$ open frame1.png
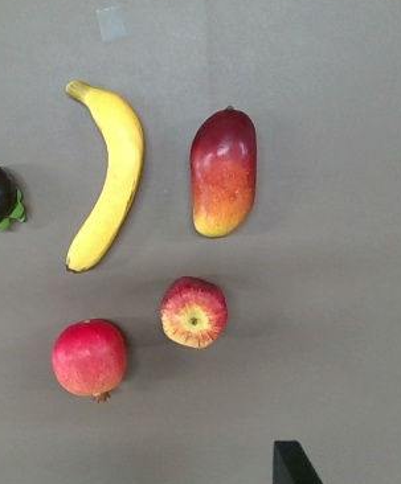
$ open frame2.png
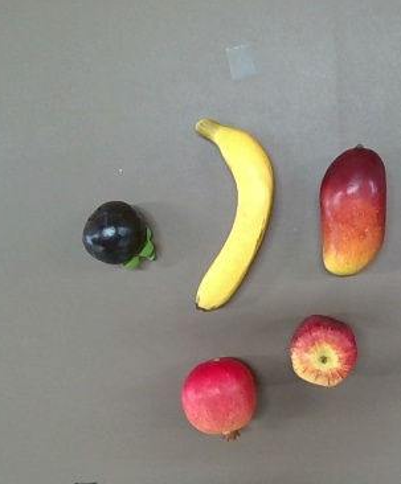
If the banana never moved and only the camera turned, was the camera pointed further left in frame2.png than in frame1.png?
yes
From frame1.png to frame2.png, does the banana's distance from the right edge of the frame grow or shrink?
shrink
